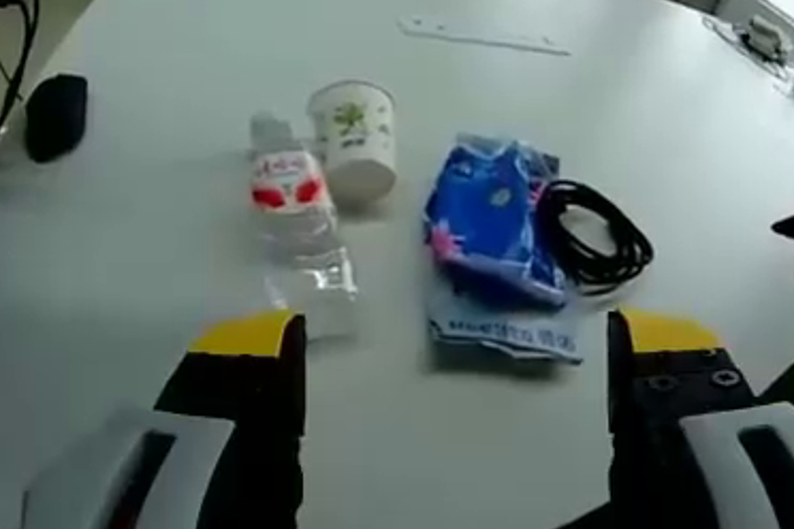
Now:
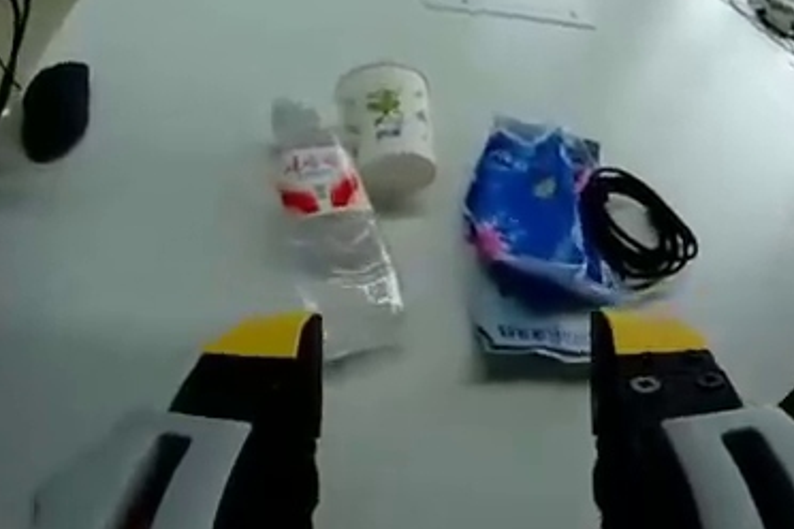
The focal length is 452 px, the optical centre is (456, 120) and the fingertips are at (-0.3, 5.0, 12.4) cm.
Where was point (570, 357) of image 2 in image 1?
[519, 351]
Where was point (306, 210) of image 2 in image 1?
[273, 205]
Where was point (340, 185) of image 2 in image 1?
[306, 184]
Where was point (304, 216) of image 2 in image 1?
[272, 211]
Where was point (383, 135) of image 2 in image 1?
[348, 144]
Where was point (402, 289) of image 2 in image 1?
[356, 278]
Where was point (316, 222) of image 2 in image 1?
[284, 219]
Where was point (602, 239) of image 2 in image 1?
[560, 249]
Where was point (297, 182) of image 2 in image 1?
[267, 181]
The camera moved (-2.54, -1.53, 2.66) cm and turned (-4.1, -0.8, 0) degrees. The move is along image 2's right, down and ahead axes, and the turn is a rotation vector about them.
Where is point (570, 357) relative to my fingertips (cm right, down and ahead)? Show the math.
Same point in image 1: (519, 351)
Lens distortion: too large to triangulate
Depth by eye ≈ 23.3 cm
Right of the camera ≈ 6.7 cm
Down from the camera ≈ 13.9 cm
Offset = (right, down, depth) − fingertips = (6.7, 13.9, 23.3) − (-0.3, 5.0, 12.4) = (7.0, 8.9, 10.9) cm
Would closing now pinch that exact spot? no
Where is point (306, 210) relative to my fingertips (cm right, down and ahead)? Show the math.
Same point in image 1: (273, 205)
Lens distortion: small
Corrected for the turn = (273, 205) rotated by (4.1, 0.8, 0) degrees = (282, 172)
Disparity in y = 172 − 210 = -38 px
Pixels from centre = 172 − 120 = 52 px
Depth = (focal length × move down − pixels from centre × move ahead) ÷ disparity = (452 × (-1.53) − 52 × 2.66) ÷ (-38) = (-691.56 − 138.32) ÷ (-38) = -829.88 ÷ (-38) = 21.8 cm
Right of the camera ≈ -7.7 cm
Down from the camera ≈ 4.5 cm
Offset = (right, down, depth) − fingertips = (-7.7, 4.5, 21.8) − (-0.3, 5.0, 12.4) = (-7.4, -0.5, 9.4) cm
Would closing now pinch that exact spot? no
